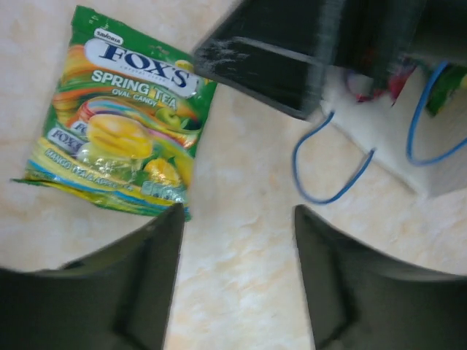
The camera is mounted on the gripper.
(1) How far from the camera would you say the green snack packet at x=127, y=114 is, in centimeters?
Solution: 22.6 centimeters
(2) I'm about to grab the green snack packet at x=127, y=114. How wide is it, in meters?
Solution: 0.120 meters
